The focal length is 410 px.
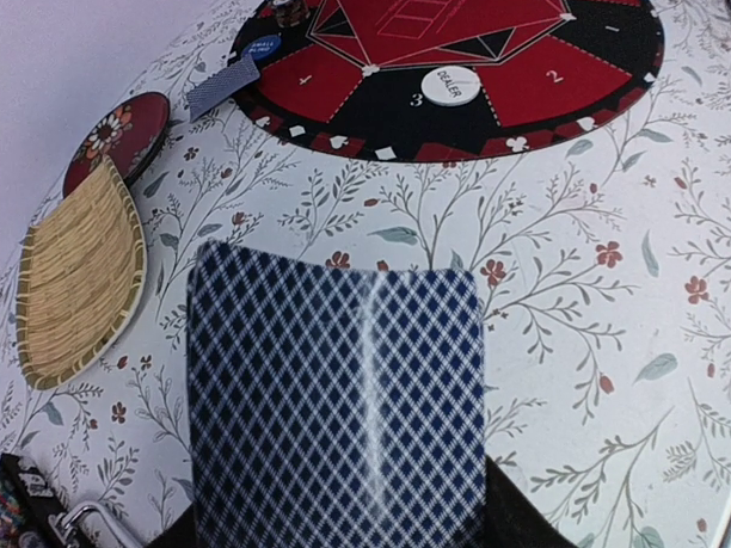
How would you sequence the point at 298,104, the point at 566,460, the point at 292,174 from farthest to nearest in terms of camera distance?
the point at 298,104 > the point at 292,174 > the point at 566,460

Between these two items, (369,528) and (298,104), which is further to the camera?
(298,104)

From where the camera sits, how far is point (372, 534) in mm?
66

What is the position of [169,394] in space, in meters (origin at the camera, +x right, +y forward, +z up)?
(-0.133, 0.247, -0.082)

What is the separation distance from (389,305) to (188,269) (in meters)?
0.250

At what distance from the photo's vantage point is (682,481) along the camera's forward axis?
151 millimetres

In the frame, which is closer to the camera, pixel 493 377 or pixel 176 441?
pixel 493 377

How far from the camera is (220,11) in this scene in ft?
1.584

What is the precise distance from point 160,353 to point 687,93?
0.464 m

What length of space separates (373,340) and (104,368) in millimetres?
290

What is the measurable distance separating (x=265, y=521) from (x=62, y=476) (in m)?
0.314

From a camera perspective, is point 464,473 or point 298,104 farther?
point 298,104

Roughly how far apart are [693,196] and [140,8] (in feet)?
2.115

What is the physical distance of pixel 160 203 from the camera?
12.83 inches

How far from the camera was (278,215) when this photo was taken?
0.284 meters

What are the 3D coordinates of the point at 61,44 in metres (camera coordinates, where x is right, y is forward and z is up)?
(-0.371, 0.344, 0.279)

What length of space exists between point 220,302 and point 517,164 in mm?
240

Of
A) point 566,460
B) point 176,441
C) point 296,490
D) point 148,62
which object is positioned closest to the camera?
point 296,490

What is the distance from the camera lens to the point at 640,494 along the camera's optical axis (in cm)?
15.6

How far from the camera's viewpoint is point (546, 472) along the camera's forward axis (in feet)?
0.579

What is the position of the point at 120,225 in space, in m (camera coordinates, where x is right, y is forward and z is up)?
(-0.207, 0.299, 0.041)

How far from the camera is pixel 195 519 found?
58 millimetres

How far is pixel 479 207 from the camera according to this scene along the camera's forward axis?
0.248 metres
